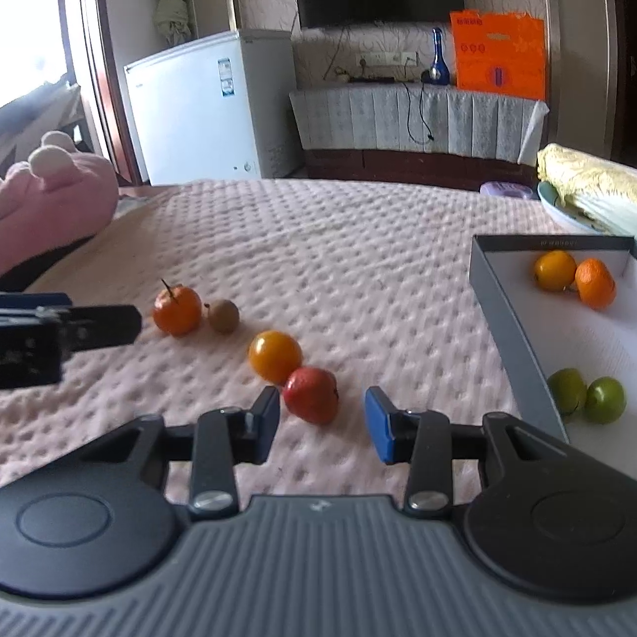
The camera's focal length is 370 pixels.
Q: Which side of the green lime at (607, 401) is the inner side, facing the small brown fruit at (221, 314), in the image, left or right?
A: left
Q: Viewing this image upside down (turned, not mirrored), which side of the green lime at (607, 401) is the red fruit at (312, 390) on, right or left?
A: right
Q: If I tell someone to run a cable straight from the camera to one object, which needs less cable, the green lime at (607, 401) or the small brown fruit at (221, 314)?
A: the green lime
Q: Pushing the small brown fruit at (221, 314) rightward: does that bring it nearer the image centre?
A: yes
